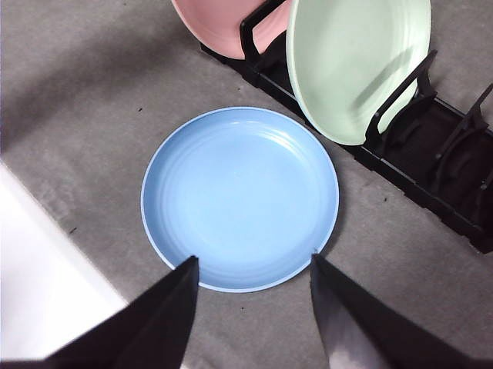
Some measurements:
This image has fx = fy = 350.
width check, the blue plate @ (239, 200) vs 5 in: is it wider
yep
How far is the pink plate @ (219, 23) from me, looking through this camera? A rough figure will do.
approximately 16 in
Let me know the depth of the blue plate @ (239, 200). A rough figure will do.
approximately 15 in
